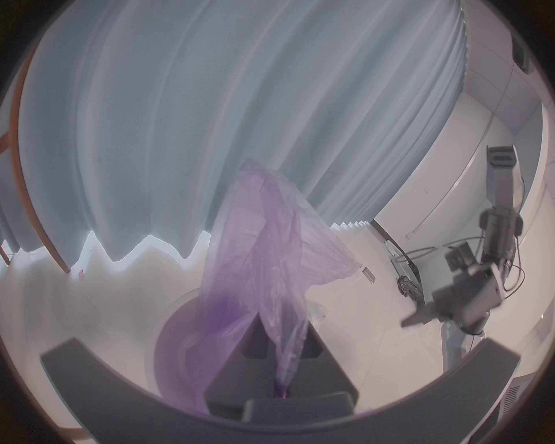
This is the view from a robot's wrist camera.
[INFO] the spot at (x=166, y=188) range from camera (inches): 10.0
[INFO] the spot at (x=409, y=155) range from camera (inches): 39.6
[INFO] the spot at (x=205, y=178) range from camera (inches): 10.2
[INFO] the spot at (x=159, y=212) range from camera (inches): 11.7
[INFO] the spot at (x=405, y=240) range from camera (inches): 67.7
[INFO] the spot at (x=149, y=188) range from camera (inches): 10.1
